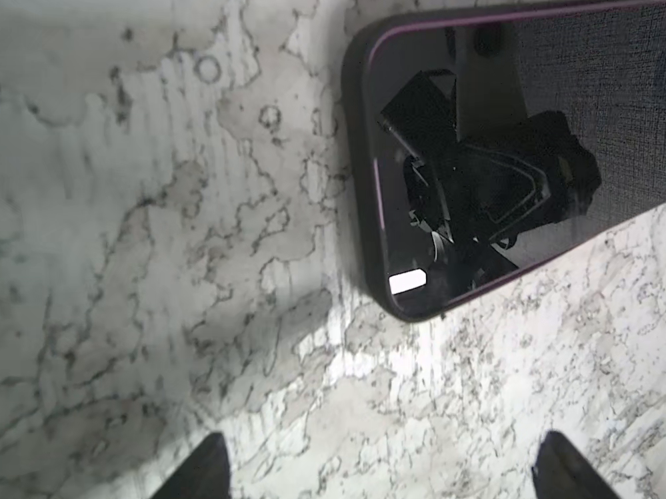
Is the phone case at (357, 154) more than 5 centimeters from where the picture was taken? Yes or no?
yes
